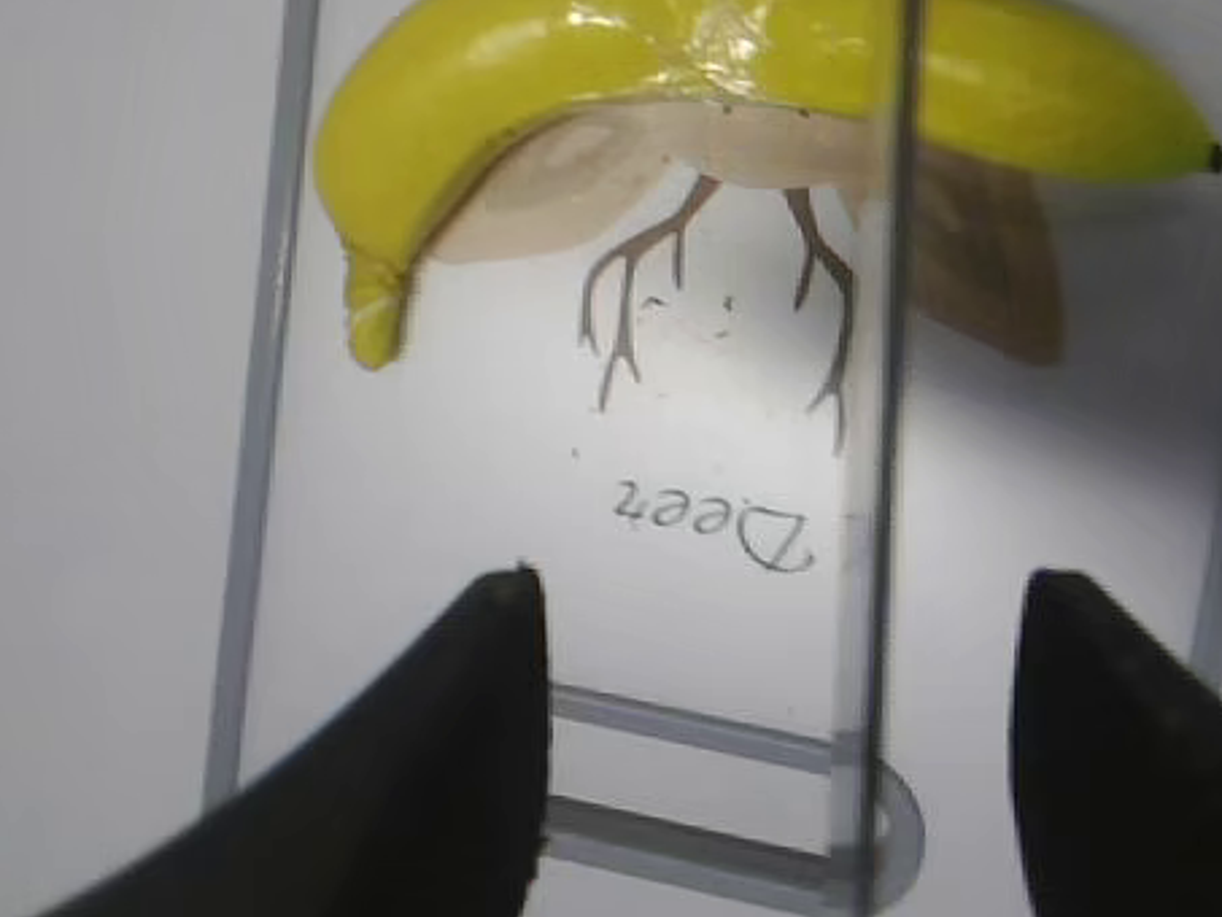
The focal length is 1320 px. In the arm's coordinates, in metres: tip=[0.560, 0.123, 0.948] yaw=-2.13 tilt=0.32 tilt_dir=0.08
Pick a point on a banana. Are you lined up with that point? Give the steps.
Banana: pixel (670, 12)
Going straight down, the gripper lands at: (918, 388)
Gap right in the picture: about -0.047 m
Gap up in the picture: about 0.078 m
Picture right, in the arm's axes = (cos(yaw), sin(yaw)) = (cos(-2.13), sin(-2.13)) = (-0.531, -0.848)
Picture up, in the arm's axes = (-sin(yaw), cos(yaw)) = (0.848, -0.531)
Move = gap right * picture right + gap up * picture up = -0.047 * (-0.531, -0.848) + 0.078 * (0.848, -0.531) = (0.091, -0.002) m
Target = tip + move = (0.560, 0.123) + (0.091, -0.002) = (0.651, 0.121) m
Length of the move = sqrt(0.091^2 + (-0.002)^2) = 0.091 m
Lined up (within 0.02 m)? 0.091 >= 0.02, so no
